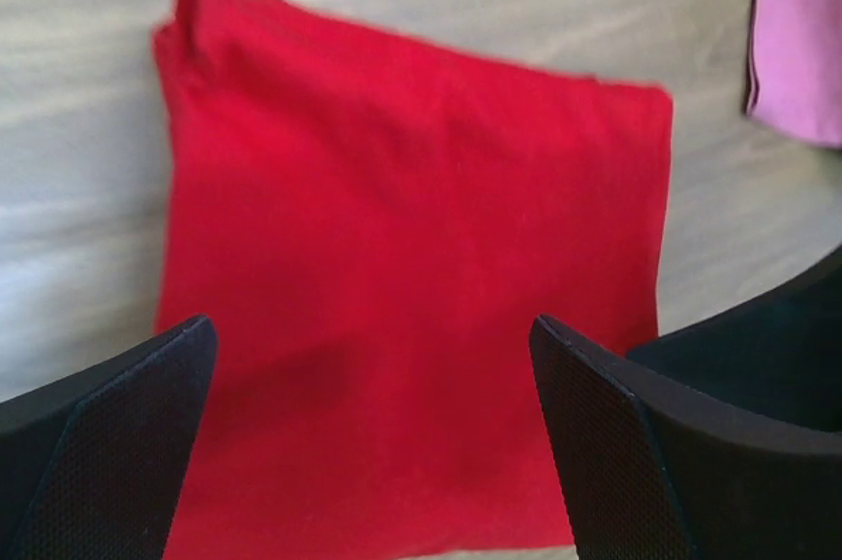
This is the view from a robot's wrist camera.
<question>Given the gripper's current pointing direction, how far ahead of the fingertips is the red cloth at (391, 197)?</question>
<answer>7.8 cm ahead.</answer>
